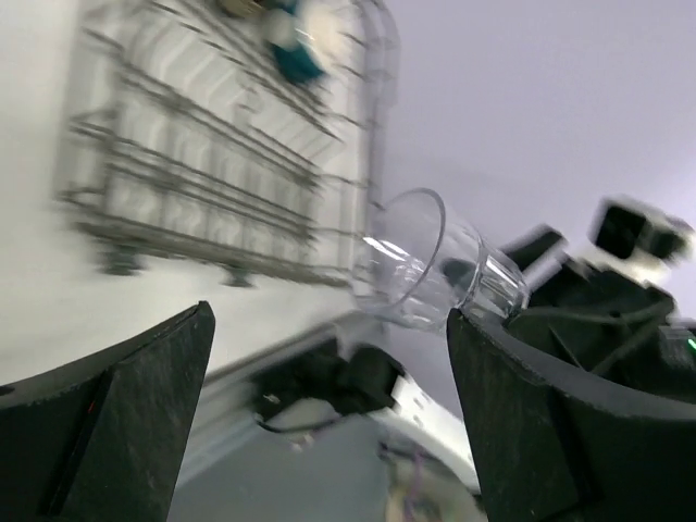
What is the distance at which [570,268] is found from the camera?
0.34 metres

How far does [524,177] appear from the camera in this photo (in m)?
0.71

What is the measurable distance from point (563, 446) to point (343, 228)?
662mm

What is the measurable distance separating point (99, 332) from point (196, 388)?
29.1 centimetres

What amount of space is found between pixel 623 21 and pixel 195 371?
77.1cm

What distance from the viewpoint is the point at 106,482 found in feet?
0.28

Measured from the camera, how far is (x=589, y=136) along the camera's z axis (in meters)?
0.66

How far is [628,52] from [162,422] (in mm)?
774

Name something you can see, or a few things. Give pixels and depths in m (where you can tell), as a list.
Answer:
- cup (433,265)
- rack (218,152): 0.481 m

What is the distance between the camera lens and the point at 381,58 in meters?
0.81

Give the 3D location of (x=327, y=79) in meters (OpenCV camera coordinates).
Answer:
(-0.029, -0.292, 0.674)

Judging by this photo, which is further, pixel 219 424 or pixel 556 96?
pixel 556 96

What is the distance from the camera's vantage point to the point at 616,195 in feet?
2.12

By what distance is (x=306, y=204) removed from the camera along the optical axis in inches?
24.70

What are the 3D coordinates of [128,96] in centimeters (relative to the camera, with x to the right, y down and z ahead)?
(-20.0, -15.4, 38.8)

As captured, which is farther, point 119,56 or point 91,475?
point 119,56

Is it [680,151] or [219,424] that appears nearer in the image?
[219,424]

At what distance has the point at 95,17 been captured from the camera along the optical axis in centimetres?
36.1
